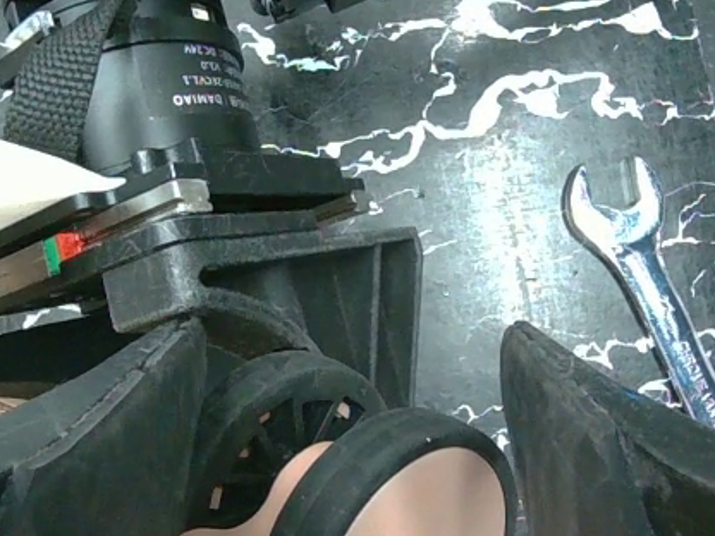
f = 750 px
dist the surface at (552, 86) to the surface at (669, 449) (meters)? Just about 0.279 m.
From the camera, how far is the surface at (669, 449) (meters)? 0.083 m or so.
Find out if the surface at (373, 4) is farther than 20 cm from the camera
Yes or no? yes
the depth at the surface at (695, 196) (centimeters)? 33.5 cm, roughly.
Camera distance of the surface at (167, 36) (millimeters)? 171 mm from the camera.
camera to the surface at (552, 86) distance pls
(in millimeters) 336 mm, roughly.
